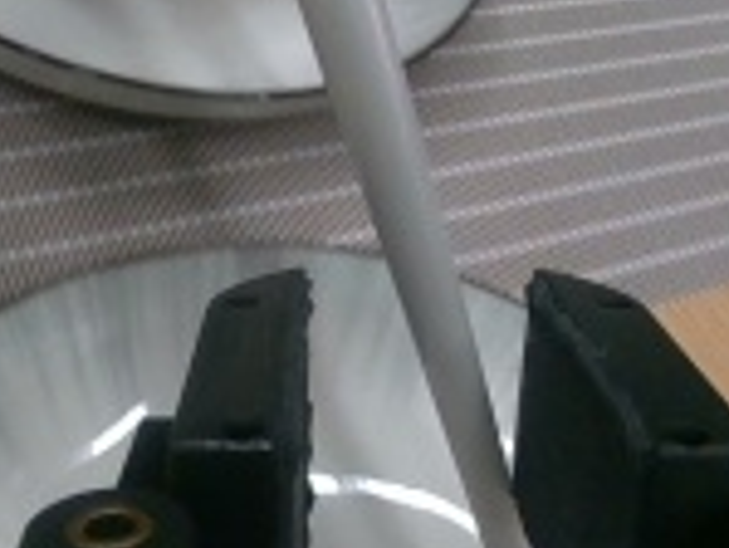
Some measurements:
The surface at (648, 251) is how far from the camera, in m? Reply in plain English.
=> The surface at (648, 251) sits 0.28 m from the camera.
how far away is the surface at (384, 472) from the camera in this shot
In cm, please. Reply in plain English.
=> From the viewpoint of this photo, the surface at (384, 472) is 20 cm away.
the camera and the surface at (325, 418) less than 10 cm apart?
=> no
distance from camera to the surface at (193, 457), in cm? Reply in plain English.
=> The surface at (193, 457) lies at roughly 7 cm from the camera.
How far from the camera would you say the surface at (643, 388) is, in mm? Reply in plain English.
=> From the lens, the surface at (643, 388) is about 82 mm away.
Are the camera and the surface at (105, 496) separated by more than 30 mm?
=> yes
